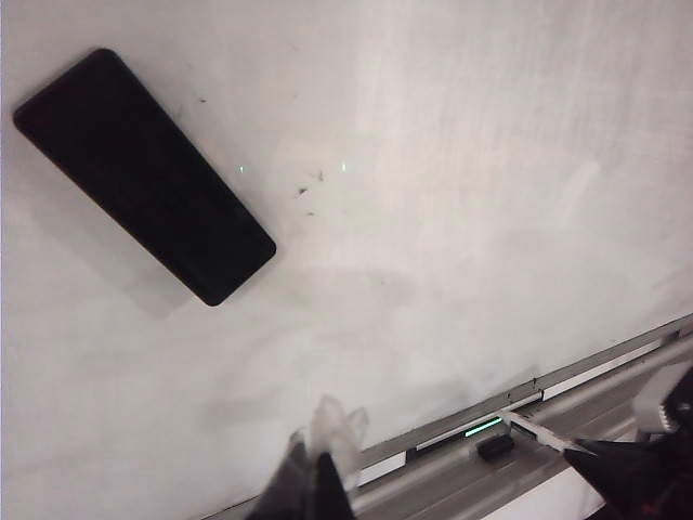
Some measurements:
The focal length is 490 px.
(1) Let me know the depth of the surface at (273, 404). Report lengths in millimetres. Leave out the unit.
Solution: 333
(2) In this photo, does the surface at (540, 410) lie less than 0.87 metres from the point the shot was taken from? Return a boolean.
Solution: true
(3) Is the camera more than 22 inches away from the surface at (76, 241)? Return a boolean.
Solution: false
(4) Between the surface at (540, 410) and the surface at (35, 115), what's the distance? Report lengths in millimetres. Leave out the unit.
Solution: 497
